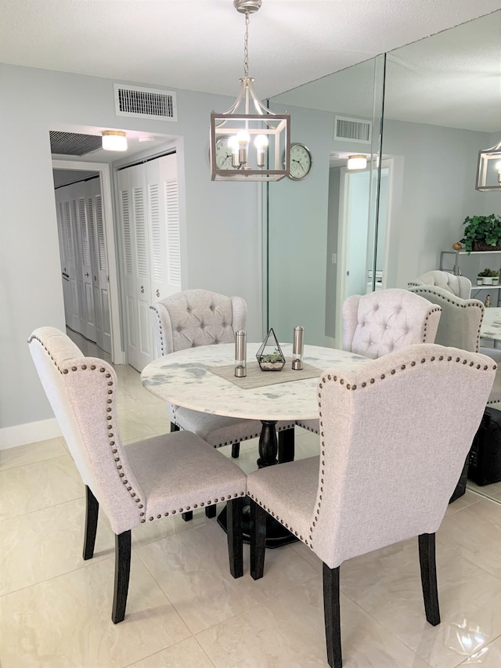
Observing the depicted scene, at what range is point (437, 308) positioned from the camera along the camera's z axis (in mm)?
2582

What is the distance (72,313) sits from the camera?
22.6ft

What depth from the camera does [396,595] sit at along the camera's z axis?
6.43 feet

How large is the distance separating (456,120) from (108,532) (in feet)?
9.06

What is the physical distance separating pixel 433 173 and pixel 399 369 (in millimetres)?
1981

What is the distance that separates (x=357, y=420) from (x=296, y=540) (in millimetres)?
1252

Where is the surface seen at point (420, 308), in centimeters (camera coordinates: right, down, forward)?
(89, -13, 260)

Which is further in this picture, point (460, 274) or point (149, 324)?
point (149, 324)

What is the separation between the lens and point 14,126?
3066 mm

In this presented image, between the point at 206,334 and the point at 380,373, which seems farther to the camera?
the point at 206,334

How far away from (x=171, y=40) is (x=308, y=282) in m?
1.94

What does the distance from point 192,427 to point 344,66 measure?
2.46 meters

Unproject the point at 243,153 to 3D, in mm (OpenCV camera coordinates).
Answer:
(-26, -707, 1959)

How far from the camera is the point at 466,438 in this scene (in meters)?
1.55

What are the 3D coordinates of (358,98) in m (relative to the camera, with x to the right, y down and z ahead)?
(0.69, -1.51, 3.19)

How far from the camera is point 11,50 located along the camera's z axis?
2781mm

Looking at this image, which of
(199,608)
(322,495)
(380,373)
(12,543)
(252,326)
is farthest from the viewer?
(252,326)

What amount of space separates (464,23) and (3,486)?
3.46 meters

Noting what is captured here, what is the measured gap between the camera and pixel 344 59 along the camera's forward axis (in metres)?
3.06

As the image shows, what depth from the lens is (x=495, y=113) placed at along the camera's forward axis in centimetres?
244

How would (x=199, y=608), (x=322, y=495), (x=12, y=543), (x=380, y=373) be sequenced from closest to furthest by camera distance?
(x=380, y=373), (x=322, y=495), (x=199, y=608), (x=12, y=543)

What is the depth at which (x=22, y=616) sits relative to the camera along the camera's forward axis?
1851 mm

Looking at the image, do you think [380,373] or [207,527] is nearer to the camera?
[380,373]
